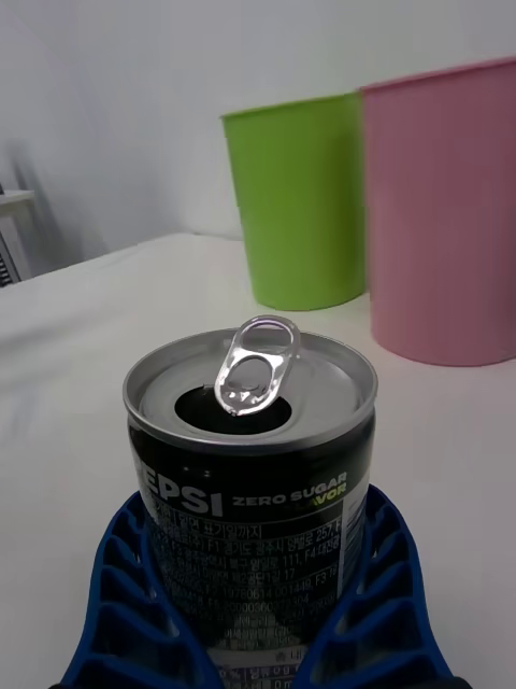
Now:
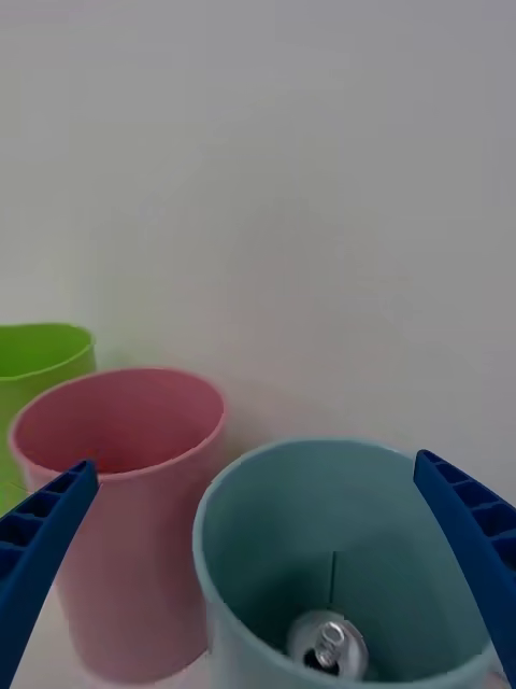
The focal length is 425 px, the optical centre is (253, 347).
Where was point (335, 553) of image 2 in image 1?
out of view
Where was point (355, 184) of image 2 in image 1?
out of view
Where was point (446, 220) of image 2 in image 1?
out of view
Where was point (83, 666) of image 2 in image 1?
[405, 359]
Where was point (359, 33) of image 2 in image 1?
out of view
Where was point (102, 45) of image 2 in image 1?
out of view
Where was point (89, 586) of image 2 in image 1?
[446, 233]
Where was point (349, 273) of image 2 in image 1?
out of view
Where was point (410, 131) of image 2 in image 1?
out of view
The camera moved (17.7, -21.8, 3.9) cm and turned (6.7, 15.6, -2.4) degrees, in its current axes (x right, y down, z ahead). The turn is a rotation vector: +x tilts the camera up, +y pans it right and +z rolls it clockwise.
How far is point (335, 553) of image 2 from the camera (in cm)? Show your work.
Same point in image 1: out of view, so can't triangulate
Estimated depth ≈ 33.1 cm
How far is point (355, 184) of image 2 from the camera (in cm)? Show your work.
Same point in image 1: out of view, so can't triangulate
Estimated depth ≈ 32.0 cm
